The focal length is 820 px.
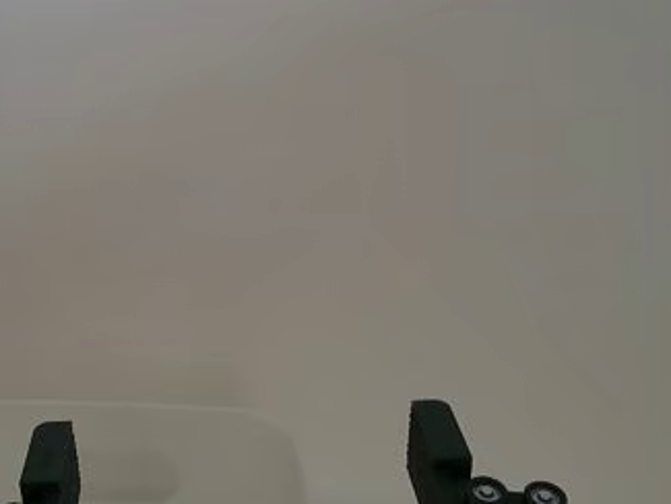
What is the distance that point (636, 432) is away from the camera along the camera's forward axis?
537 mm

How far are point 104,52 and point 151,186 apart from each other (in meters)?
0.078

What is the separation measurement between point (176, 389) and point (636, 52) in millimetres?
319

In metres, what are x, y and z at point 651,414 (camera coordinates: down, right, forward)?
(0.097, 0.190, 0.533)

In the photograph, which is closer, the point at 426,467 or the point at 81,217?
the point at 426,467

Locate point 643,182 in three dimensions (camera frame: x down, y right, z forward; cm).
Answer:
(-3.9, 16.8, 47.3)

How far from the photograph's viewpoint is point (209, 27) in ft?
1.350

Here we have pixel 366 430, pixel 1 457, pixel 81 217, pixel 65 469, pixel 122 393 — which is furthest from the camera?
pixel 366 430

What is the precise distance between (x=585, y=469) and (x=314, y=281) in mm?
215

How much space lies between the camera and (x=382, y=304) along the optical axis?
48.4 centimetres

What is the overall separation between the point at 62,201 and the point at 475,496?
13.52 inches

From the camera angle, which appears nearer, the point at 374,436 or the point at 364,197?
the point at 364,197

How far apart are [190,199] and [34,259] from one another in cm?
9.7

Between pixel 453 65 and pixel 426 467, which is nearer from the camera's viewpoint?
pixel 426 467

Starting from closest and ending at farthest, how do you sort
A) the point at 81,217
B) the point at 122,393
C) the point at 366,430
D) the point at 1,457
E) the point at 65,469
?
1. the point at 65,469
2. the point at 1,457
3. the point at 81,217
4. the point at 122,393
5. the point at 366,430

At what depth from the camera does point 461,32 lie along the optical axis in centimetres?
42.9

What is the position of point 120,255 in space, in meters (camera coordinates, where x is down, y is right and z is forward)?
(0.002, -0.122, 0.452)

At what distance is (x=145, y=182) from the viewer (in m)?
0.438

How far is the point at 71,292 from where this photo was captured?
457 millimetres

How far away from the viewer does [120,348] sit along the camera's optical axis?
474 mm

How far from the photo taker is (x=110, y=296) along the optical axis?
0.461 m

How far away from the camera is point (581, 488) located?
1.799 feet

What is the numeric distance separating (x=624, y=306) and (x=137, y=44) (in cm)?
31.7
